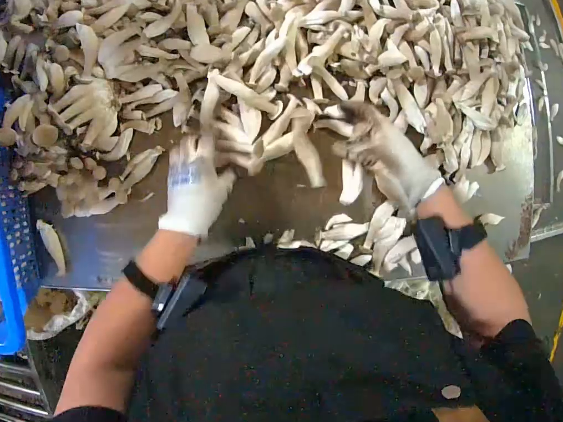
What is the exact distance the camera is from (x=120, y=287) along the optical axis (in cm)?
34.8

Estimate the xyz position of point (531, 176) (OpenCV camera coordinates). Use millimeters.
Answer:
(545, -69, 585)

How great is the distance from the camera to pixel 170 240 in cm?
40.3

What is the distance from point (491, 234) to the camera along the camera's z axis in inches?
22.85

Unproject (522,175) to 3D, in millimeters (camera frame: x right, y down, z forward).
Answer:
(510, -69, 578)

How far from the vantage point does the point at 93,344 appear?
0.286m

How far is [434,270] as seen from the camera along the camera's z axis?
1.095 ft

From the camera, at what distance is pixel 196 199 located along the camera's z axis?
420mm

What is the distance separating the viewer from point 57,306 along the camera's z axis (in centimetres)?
102.5

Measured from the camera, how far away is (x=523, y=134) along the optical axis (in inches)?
22.39

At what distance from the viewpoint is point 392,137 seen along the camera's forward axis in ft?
1.302

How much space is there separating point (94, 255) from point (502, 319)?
24.50 inches

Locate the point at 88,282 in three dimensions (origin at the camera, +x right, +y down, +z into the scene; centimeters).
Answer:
(-34.6, 13.4, 53.7)
